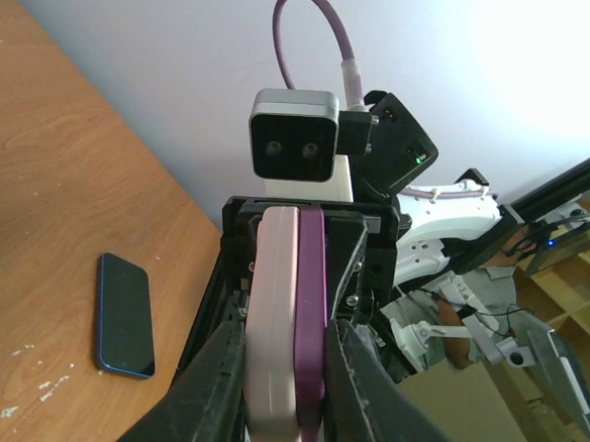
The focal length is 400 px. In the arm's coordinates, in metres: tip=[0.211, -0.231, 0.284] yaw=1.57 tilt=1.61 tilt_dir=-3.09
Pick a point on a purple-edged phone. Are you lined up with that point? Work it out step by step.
Purple-edged phone: pixel (311, 267)
Spot straight below the gripper: (283, 345)
Offset right in the image: about -0.008 m, ignoring height (the point only appears right of the landing spot because of the viewpoint)
Offset up in the image: about 0.011 m
Image right, in the arm's axes = (cos(yaw), sin(yaw)) = (cos(1.57), sin(1.57)) = (0.001, 1.000)
Image up, in the arm's axes = (-sin(yaw), cos(yaw)) = (-1.000, 0.001)
Move = offset right * image right + offset up * image up = -0.008 * (0.001, 1.000) + 0.011 * (-1.000, 0.001) = (-0.011, -0.008) m
Goal = tip + move = (0.211, -0.231) + (-0.011, -0.008) = (0.200, -0.239) m
Length of the move = sqrt((-0.011)^2 + (-0.008)^2) = 0.014 m
Lined up (within 0.02 m)? 0.014 < 0.02, so yes
